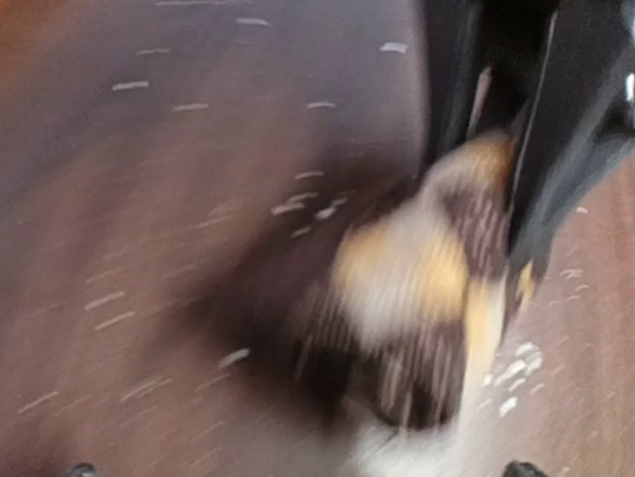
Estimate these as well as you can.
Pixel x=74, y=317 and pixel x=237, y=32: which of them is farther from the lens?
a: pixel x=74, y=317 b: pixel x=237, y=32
b
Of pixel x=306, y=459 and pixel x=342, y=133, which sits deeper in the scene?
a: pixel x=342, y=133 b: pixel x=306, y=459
a
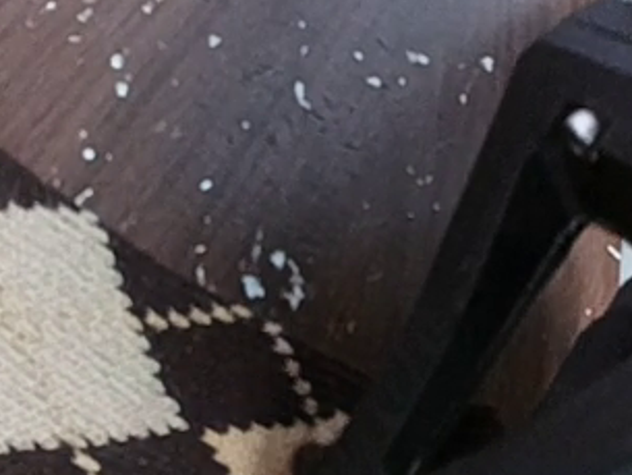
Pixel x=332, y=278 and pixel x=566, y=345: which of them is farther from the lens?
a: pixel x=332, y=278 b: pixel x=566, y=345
b
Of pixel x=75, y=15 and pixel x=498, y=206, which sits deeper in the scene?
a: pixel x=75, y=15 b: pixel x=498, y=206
a
